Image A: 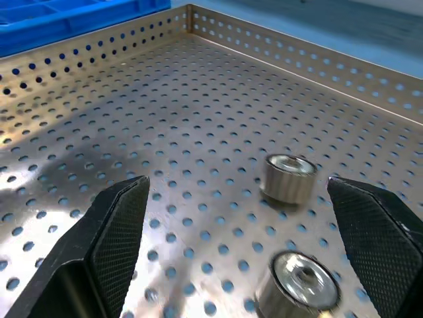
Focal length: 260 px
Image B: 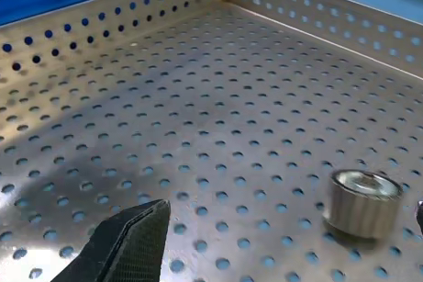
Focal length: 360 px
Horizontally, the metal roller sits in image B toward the right.
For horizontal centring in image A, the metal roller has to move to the left.
